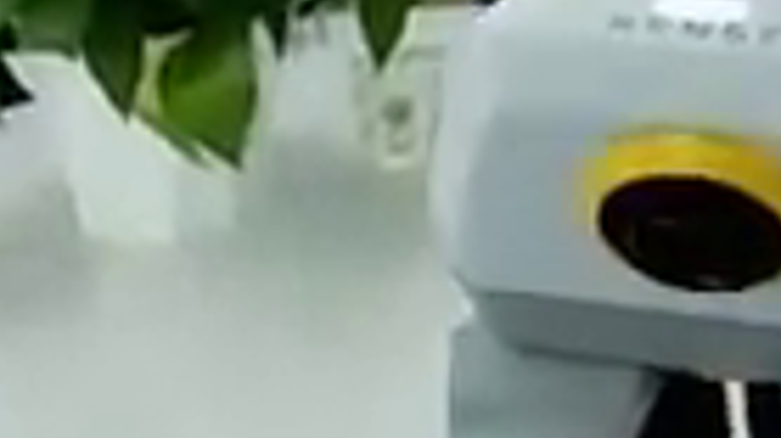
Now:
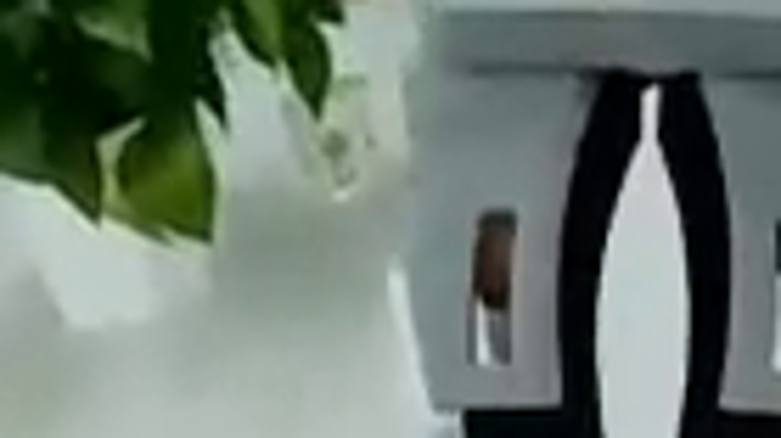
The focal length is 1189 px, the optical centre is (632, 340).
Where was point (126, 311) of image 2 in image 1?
[144, 227]
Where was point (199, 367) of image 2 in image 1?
[206, 288]
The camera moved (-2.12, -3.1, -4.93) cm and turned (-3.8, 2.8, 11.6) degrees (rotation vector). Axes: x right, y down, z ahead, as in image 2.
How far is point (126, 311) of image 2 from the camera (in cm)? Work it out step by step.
In image 1: (144, 227)
Lens distortion: too large to triangulate
Depth ≈ 71.0 cm
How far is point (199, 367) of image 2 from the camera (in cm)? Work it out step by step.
In image 1: (206, 288)
Lens distortion: too large to triangulate
Depth ≈ 63.5 cm
